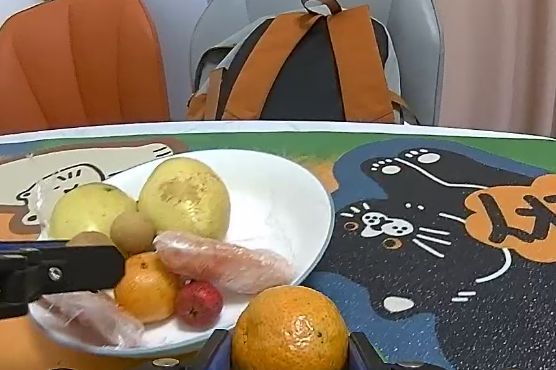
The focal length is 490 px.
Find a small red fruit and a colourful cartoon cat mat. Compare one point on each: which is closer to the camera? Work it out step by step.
Small red fruit: at (199, 304), depth ~ 25.8 cm
Colourful cartoon cat mat: at (506, 265), depth ~ 28.7 cm
Comparison: 25.8 < 28.7
Answer: small red fruit
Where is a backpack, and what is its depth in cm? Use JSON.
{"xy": [311, 70], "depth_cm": 71.2}
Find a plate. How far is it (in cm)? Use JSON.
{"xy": [317, 200], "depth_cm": 30.5}
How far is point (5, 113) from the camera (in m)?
1.011
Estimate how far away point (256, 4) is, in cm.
83.3
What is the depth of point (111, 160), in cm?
49.1
